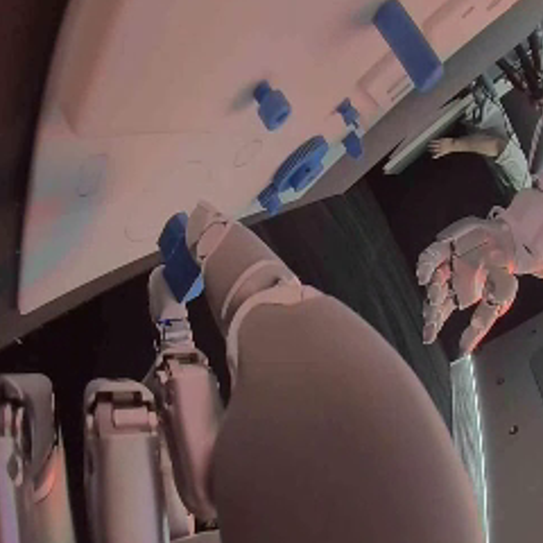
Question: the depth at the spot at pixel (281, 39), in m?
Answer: 0.11 meters.

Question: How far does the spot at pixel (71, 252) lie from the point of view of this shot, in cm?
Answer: 14 centimeters.

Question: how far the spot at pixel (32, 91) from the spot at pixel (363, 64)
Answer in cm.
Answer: 20 centimeters.

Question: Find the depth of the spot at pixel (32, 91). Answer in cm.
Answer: 7 centimeters.

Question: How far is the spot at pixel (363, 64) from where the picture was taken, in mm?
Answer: 203 millimeters.

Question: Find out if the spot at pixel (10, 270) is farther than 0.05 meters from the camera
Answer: Yes.

